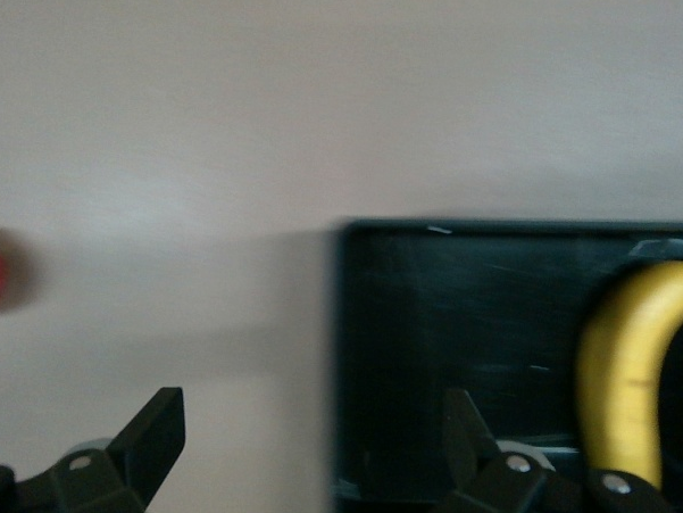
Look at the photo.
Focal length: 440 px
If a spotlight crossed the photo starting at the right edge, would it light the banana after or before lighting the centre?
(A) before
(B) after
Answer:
A
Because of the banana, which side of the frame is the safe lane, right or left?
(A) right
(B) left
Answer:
B
